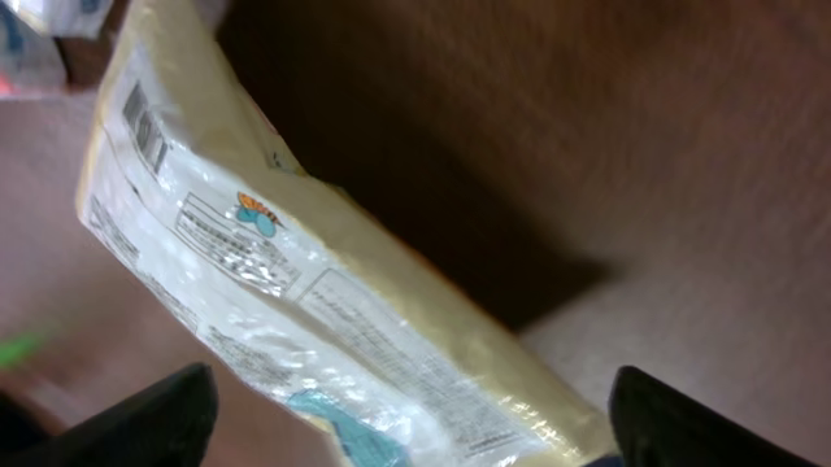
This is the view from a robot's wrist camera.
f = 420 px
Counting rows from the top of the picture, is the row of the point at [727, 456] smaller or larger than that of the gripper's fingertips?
larger
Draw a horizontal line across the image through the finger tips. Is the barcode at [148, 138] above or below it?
above
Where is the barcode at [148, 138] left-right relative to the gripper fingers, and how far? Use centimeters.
7.8 cm left
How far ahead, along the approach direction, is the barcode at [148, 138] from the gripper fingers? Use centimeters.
5.1 cm
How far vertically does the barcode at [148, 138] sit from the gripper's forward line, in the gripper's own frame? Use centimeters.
4.5 cm up
